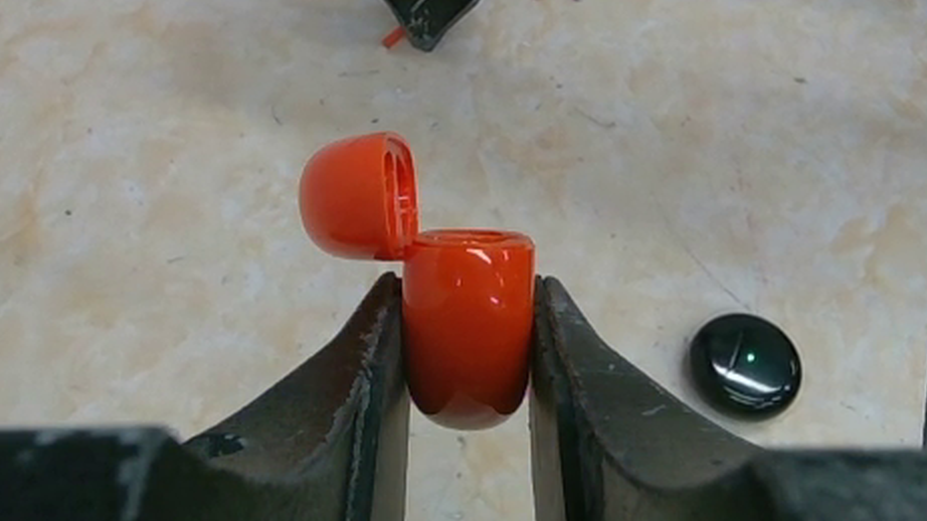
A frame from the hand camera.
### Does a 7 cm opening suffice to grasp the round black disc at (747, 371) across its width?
Yes

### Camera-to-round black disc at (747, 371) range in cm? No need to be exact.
The depth is 34 cm.

